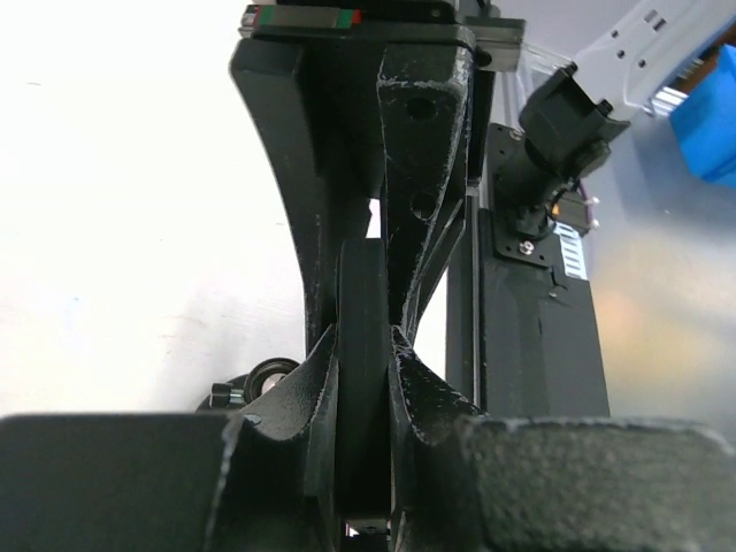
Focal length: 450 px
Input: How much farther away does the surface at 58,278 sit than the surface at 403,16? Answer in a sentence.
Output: The surface at 58,278 is farther from the camera than the surface at 403,16 by 21.9 centimetres.
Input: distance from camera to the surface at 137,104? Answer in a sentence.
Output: Looking through the camera, the surface at 137,104 is about 43.1 centimetres away.
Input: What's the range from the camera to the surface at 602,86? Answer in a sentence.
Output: The distance from the camera to the surface at 602,86 is 38.1 centimetres.
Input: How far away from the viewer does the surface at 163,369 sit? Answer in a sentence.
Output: The range from the camera to the surface at 163,369 is 33.1 centimetres.
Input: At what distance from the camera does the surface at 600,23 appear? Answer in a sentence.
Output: Measured from the camera, the surface at 600,23 is 64.6 centimetres away.
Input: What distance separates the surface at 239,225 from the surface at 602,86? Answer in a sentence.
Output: The real-world distance between the surface at 239,225 and the surface at 602,86 is approximately 33.6 centimetres.
